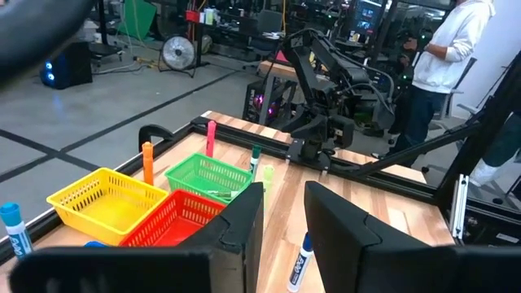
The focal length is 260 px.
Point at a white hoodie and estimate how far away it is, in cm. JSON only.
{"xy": [438, 72], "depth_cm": 179.3}
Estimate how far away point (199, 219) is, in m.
0.491
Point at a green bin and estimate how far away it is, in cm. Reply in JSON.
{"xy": [201, 174], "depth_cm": 61.4}
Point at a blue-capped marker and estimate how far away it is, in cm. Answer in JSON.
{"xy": [20, 235], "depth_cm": 33.0}
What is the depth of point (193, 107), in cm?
311.9
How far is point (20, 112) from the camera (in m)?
2.364
